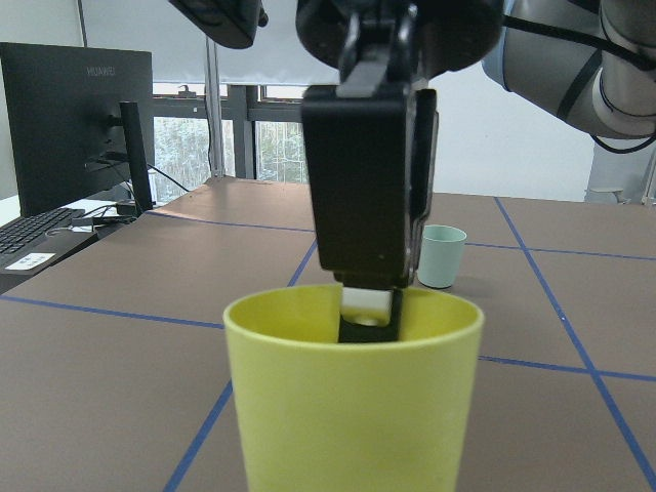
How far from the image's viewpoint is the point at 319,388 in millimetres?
152

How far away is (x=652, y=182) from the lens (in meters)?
1.242

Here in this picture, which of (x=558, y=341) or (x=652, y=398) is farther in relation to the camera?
(x=558, y=341)

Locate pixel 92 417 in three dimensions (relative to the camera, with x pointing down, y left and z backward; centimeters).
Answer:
(16.6, 23.0, -46.3)

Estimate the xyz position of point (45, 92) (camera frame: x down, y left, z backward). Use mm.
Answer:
(-296, 538, -902)

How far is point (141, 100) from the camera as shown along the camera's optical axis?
1213mm

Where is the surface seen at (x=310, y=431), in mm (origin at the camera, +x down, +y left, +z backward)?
(61, 6, -157)

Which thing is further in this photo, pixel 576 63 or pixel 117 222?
pixel 117 222

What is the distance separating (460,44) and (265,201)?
1008mm

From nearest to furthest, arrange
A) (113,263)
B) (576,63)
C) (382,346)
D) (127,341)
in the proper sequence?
(382,346)
(576,63)
(127,341)
(113,263)

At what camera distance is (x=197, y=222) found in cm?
101.0

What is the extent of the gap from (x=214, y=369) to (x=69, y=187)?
2.211 ft

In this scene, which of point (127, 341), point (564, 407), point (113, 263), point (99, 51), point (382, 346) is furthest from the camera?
point (99, 51)

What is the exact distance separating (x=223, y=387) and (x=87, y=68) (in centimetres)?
82.8

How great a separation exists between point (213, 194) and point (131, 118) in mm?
258

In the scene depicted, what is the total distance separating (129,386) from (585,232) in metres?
0.948

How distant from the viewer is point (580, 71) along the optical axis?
1.320 feet

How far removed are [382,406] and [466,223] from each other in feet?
3.136

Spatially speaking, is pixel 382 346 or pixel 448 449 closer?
pixel 382 346

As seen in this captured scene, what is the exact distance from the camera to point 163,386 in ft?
1.669

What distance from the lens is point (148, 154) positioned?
1.269 meters

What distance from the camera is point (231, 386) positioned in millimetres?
512

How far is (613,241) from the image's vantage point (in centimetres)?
98.0
